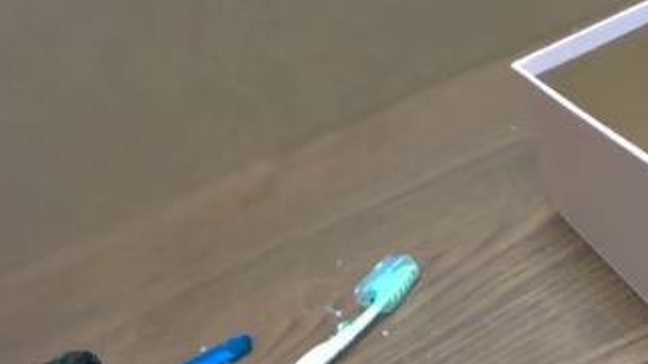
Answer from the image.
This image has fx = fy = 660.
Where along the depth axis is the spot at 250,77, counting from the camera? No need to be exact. 24 in.
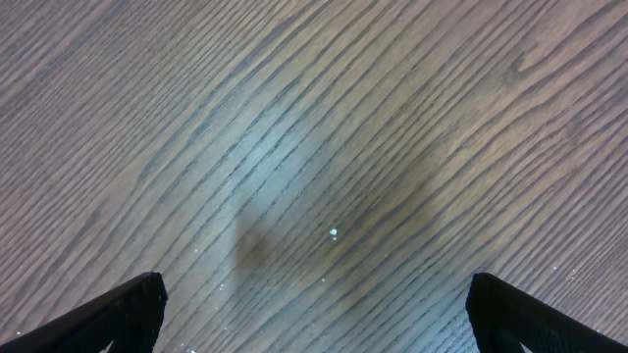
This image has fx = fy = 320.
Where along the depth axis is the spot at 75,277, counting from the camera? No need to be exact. 8 in.
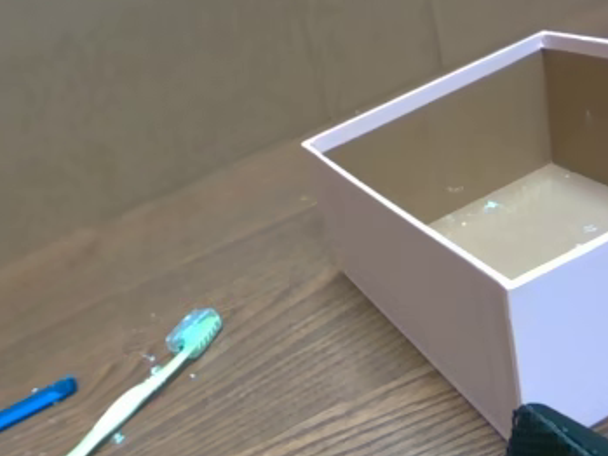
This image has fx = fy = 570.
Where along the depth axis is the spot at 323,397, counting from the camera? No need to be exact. 12 in.
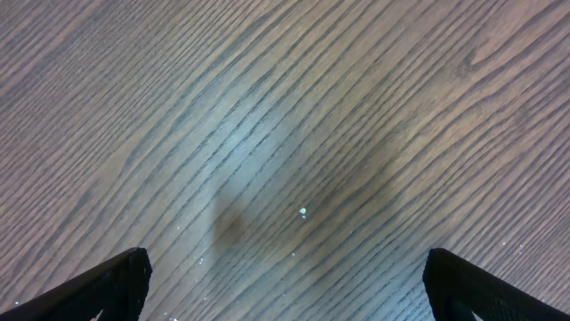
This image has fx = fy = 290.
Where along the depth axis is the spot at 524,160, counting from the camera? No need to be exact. 8 in.
